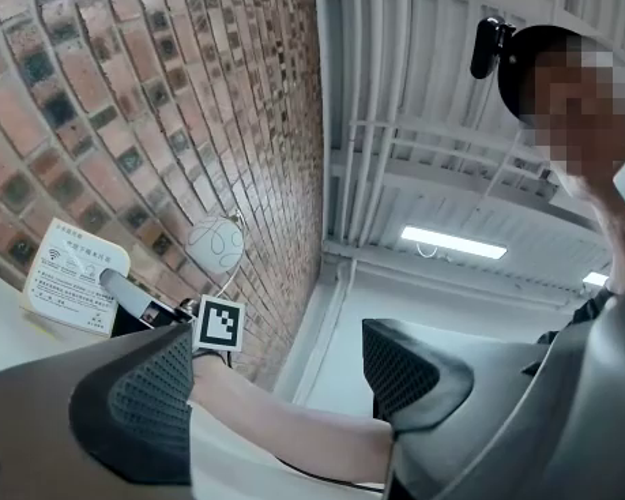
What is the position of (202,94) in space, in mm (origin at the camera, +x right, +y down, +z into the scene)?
(-253, -365, 357)

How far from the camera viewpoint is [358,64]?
105.3cm

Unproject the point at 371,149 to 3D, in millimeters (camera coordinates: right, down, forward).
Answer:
(514, -830, 1596)

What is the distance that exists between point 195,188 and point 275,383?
2909mm

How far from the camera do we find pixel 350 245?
2.938 meters

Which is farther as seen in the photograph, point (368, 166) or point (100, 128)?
point (368, 166)

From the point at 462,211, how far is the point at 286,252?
2286 mm

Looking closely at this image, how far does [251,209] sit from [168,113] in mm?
475

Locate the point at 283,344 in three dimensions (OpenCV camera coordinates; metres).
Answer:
(-0.296, 1.058, 2.231)

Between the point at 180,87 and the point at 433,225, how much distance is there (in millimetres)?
3037

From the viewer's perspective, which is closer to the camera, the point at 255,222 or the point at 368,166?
the point at 255,222

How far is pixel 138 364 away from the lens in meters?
0.056

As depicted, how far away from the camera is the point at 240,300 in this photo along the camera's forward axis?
2.930 ft

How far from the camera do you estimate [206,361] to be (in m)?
0.225

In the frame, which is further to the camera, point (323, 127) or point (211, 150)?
point (323, 127)

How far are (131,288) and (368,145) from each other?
178.5 cm

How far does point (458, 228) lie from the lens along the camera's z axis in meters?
2.528

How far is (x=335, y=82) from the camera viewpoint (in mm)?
1542

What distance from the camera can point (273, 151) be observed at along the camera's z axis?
78.5 centimetres

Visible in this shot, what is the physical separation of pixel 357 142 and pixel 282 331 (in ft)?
6.185

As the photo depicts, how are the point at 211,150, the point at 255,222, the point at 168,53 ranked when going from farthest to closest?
the point at 255,222 > the point at 211,150 > the point at 168,53

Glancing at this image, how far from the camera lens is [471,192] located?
1.810 metres

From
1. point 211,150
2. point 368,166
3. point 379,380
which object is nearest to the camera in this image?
point 379,380
